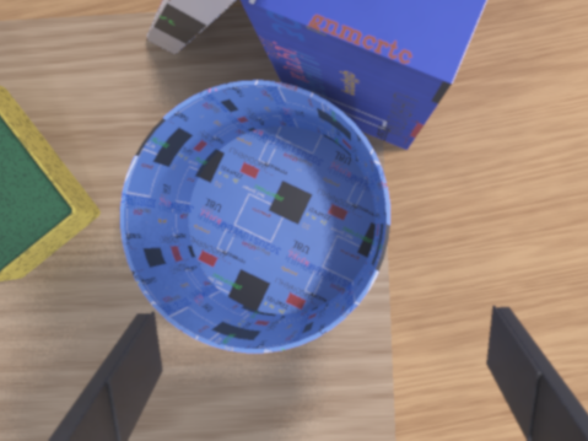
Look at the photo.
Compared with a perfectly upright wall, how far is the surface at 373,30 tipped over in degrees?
90
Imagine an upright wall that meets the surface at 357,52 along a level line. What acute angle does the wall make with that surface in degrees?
1
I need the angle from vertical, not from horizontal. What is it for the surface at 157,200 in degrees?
1
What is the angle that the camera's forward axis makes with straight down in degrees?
7
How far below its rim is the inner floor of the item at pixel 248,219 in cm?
7.6
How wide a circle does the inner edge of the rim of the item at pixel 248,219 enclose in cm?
10.9
